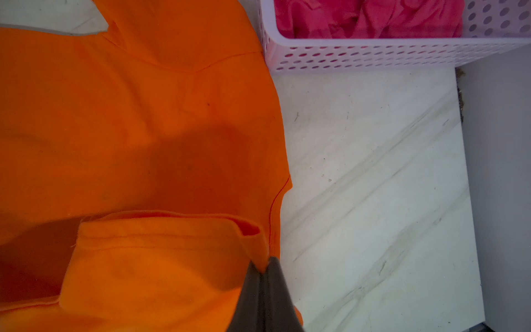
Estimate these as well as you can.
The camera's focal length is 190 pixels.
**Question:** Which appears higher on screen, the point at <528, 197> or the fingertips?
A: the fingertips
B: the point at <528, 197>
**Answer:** B

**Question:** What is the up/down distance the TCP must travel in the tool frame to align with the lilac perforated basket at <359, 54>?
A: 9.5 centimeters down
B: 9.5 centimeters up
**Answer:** B

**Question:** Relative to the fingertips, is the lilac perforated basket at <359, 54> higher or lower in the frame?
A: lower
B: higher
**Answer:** B

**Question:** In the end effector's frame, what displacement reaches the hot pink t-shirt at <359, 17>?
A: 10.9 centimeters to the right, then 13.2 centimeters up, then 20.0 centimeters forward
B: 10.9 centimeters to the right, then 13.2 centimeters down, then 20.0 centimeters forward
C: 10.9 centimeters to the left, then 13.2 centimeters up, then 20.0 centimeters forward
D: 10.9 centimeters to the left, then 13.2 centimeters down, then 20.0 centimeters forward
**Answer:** A

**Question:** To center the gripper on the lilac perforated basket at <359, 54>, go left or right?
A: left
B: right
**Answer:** B

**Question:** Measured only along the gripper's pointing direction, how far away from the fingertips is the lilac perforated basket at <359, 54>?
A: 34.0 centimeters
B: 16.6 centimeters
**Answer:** B

